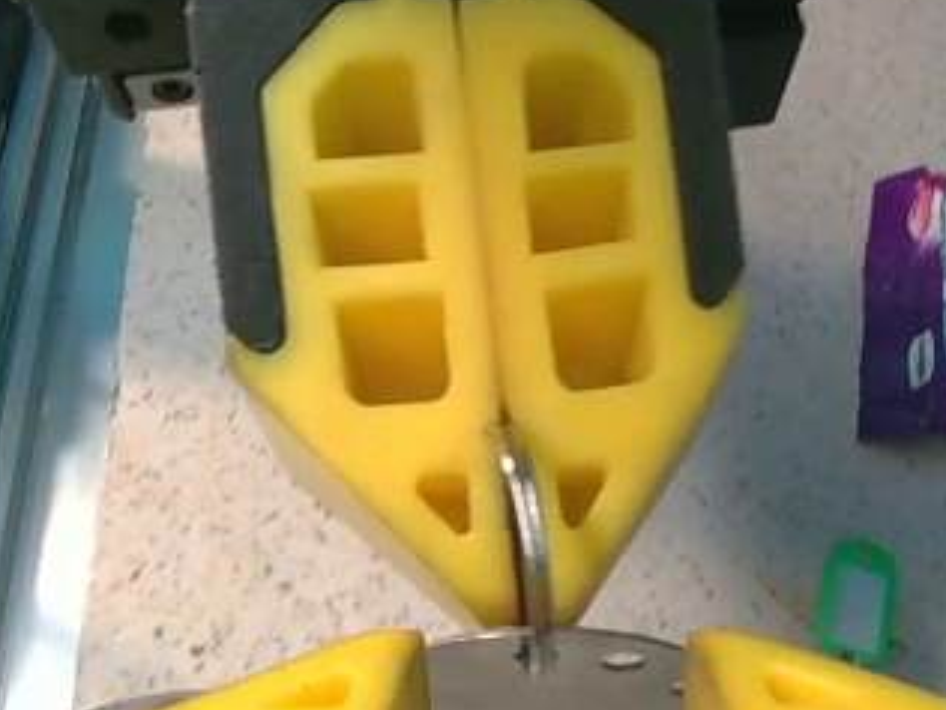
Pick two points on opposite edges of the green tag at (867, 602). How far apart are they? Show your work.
Actual span ≈ 2.2 cm
Endpoints: (821, 595), (892, 606)
Span in the image = √((892 − 821)² + (606 − 595)²) = 72 px
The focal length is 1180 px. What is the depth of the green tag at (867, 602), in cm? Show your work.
Depth = focal length × actual span ÷ span in the image = 1180 × 2.2 ÷ 72 = 36.1 cm
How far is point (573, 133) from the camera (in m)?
0.12
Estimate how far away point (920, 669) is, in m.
0.35
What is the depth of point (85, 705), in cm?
32.1
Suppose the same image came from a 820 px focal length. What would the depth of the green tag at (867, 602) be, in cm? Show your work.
Depth = focal length × actual span ÷ span in the image = 820 × 2.2 ÷ 72 = 25.1 cm
